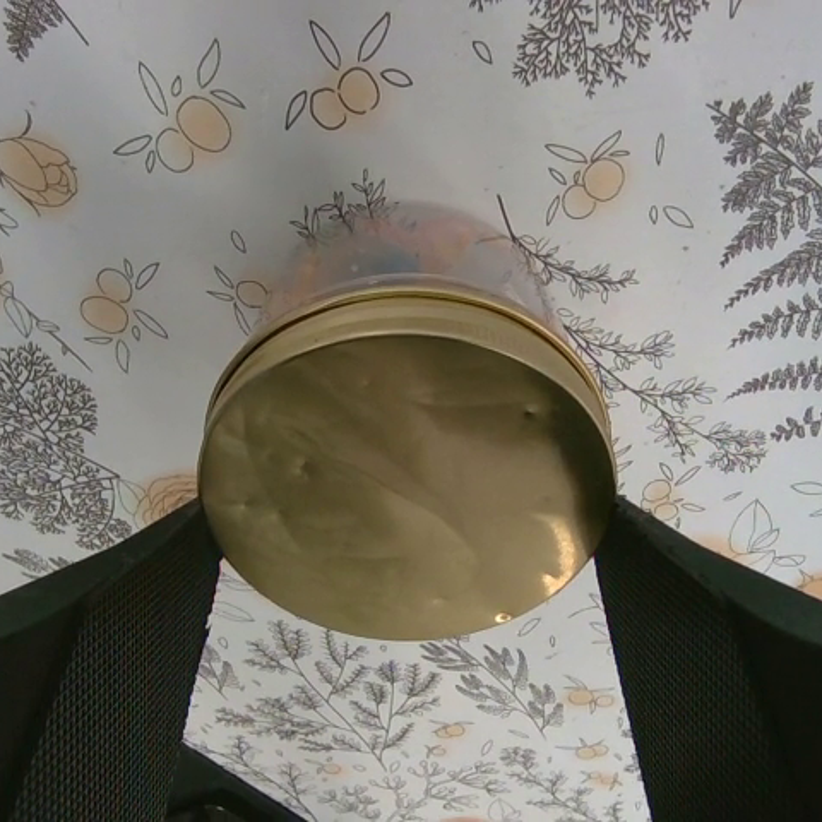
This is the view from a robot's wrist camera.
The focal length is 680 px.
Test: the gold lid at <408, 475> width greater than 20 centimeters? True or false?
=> False
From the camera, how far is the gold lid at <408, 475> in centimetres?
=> About 12.3 centimeters.
